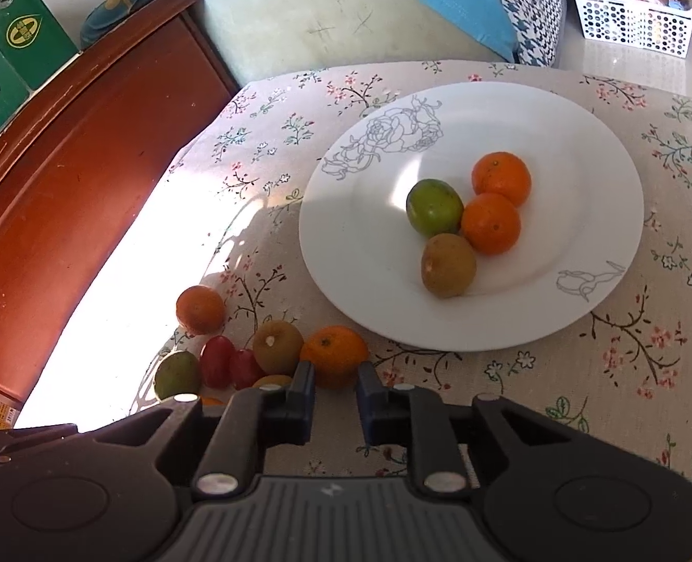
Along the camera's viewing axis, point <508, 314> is 16.3 cm out.
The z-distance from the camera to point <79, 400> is 24.8 cm.
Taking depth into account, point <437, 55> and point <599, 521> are 35.3 cm apart.
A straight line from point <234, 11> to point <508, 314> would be 40.4 cm long.
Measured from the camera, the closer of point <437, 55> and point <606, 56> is point <437, 55>.
